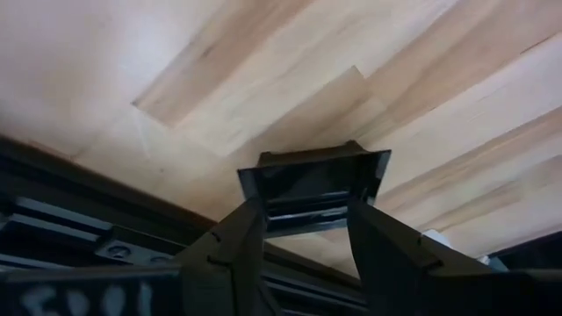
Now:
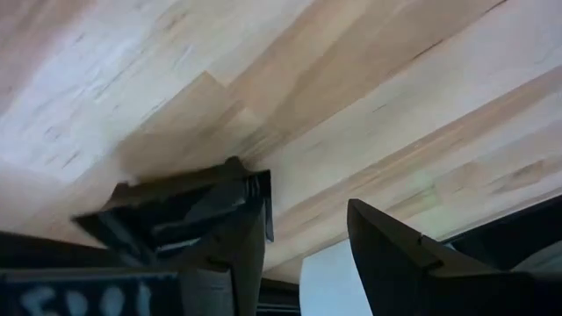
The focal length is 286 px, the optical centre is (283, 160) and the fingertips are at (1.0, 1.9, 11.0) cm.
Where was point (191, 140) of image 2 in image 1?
[325, 123]
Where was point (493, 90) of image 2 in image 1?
out of view
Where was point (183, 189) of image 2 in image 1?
[313, 160]
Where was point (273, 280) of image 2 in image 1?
[344, 273]
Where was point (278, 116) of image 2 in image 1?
[397, 104]
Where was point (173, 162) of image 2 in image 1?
[305, 142]
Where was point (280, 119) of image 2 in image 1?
[397, 107]
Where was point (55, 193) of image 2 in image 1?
[210, 166]
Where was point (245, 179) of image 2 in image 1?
[364, 157]
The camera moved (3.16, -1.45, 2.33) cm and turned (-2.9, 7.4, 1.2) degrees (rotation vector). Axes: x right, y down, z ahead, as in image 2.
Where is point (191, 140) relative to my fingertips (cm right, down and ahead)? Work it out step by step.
Match in image 1: (325, 123)
Lens distortion: small
Without the rotation = (325, 123) rotated by (2.9, -7.4, -1.2) degrees = (287, 108)
Parallax in x = 287 - 191 = 96 px
Pixels from centre = 287 - 283 = 4 px
Depth = (focal length * move right - pixels from centre * move ahead) / parallax = (286 * 3.16 - 4 * 2.33) / 96 = (903.76 - 9.32) / 96 = 894.44 / 96 = 9.3 cm
Right of the camera = (x - centre x) * depth / focal length = (191 - 283) * 9.3 / 286 = -3.0 cm
Down from the camera = (y - centre y) * depth / focal length = (140 - 160) * 9.3 / 286 = -0.7 cm
Offset = (right, down, depth) - fingertips = (-3.0, -0.7, 9.3) - (1.0, 1.9, 11.0) = (-4.0, -2.6, -1.7) cm
Between the fingers? no
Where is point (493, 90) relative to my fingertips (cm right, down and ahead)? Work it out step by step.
Match in image 1: out of view, so can't triangulate
Depth ≈ 10.5 cm
Right of the camera = (x - centre x) * depth / focal length = (493 - 283) * 10.5 / 286 = 7.7 cm
Down from the camera = (y - centre y) * depth / focal length = (90 - 160) * 10.5 / 286 = -2.6 cm
Offset = (right, down, depth) - fingertips = (7.7, -2.6, 10.5) - (1.0, 1.9, 11.0) = (6.7, -4.5, -0.5) cm
Between the fingers? no
